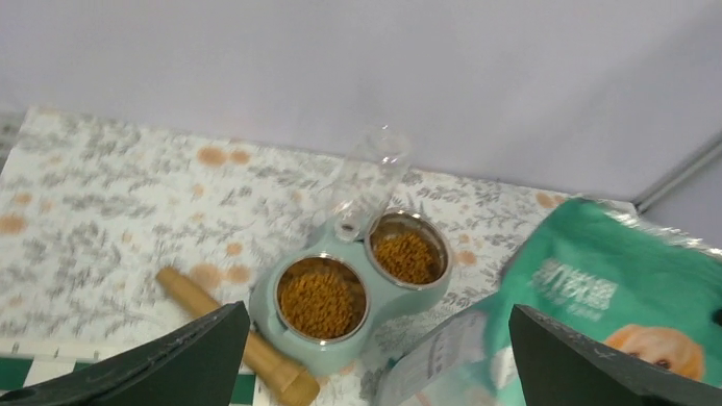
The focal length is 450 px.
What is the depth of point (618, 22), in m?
0.599
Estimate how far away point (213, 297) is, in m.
0.552
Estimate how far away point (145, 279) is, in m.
0.535
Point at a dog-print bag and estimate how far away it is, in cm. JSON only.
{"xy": [613, 273], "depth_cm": 32.2}
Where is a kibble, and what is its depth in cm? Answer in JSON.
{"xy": [315, 294], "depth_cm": 56.5}
